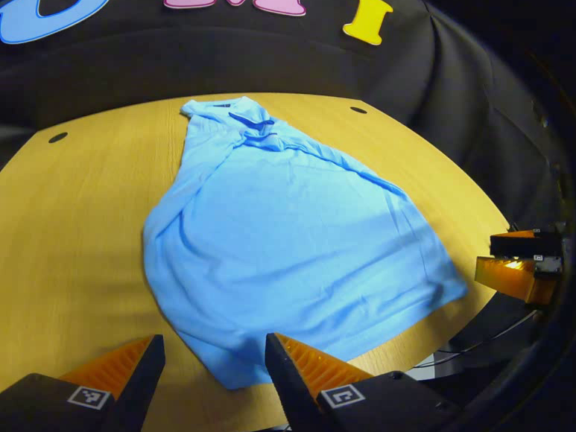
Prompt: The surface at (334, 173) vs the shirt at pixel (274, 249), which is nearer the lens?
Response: shirt at pixel (274, 249)

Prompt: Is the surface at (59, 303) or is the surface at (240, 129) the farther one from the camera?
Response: surface at (240, 129)

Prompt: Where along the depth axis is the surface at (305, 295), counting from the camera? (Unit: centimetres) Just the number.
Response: 19.4

